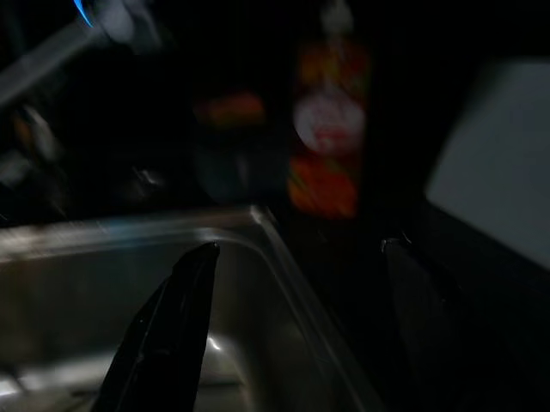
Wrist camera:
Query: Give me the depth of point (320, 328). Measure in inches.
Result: Roughly 12.0 in.
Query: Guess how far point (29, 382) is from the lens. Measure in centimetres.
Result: Roughly 48.5 cm.
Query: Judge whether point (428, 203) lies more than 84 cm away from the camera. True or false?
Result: False.
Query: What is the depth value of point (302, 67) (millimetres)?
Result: Roughly 393 mm.
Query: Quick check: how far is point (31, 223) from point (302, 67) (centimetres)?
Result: Roughly 40.7 cm.
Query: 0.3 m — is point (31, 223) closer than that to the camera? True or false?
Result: False.
